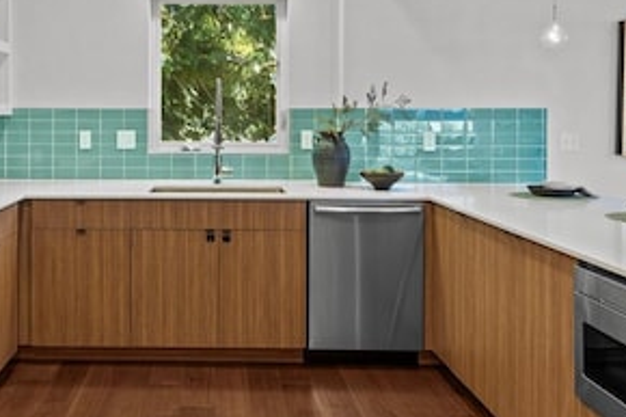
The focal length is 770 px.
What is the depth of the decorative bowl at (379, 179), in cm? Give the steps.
Opposite edges: (362, 179), (403, 173)
Physical size: about 22.1 cm
Size in pixels = sqrt((403 - 362)^2 + (179 - 173)^2) = 41 px
Depth = focal length * physical size / size in pixels = 770 * 22.1 / 41 = 415.0 cm
